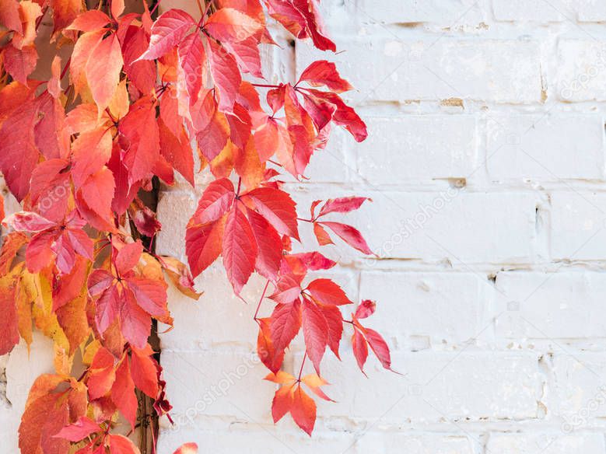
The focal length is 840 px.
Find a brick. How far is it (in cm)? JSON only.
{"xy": [436, 68], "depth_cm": 87.3}
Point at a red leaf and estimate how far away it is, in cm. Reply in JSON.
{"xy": [18, 149], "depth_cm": 77.3}
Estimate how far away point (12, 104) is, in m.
0.802
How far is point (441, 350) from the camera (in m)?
0.881
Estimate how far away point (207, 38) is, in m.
0.670
